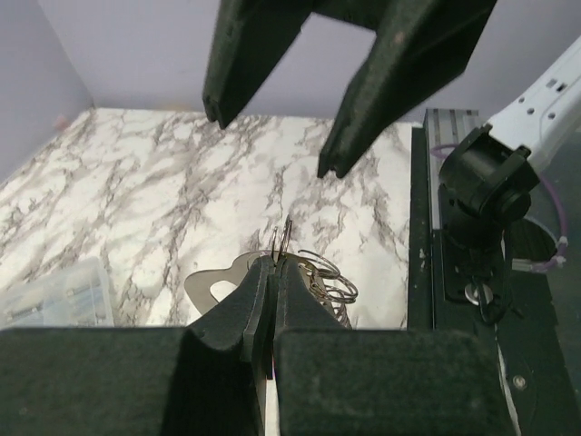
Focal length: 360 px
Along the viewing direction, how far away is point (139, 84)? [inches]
29.9 in.

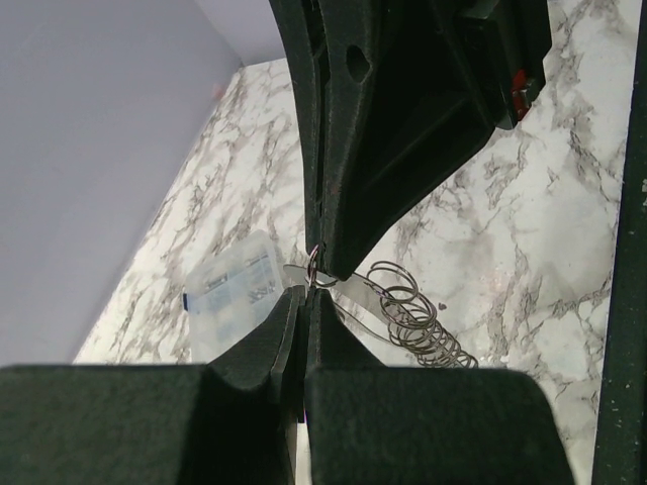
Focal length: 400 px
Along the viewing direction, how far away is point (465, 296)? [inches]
15.6 in.

